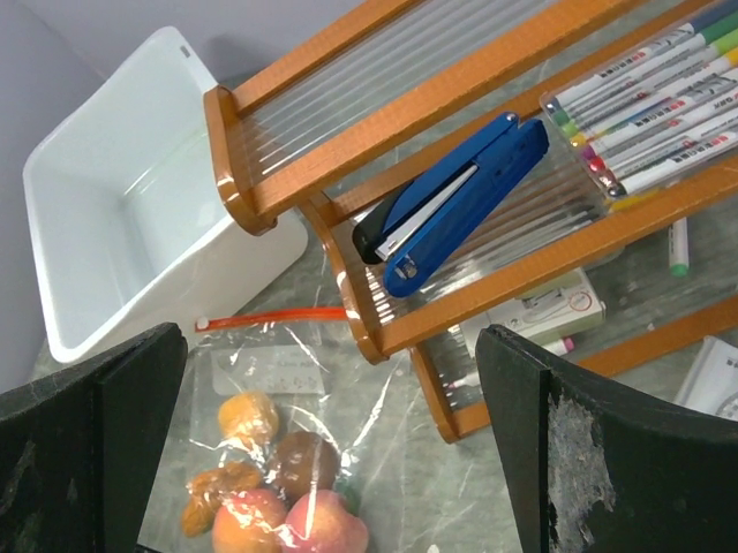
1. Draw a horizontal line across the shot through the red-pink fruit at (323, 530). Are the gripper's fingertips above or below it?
above
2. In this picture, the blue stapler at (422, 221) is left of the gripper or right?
right
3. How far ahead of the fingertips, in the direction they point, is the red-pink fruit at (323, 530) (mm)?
21 mm
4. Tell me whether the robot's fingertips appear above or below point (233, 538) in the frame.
above
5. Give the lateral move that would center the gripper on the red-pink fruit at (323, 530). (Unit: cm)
left 1.5 cm
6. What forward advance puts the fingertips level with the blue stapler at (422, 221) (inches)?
6.8 in
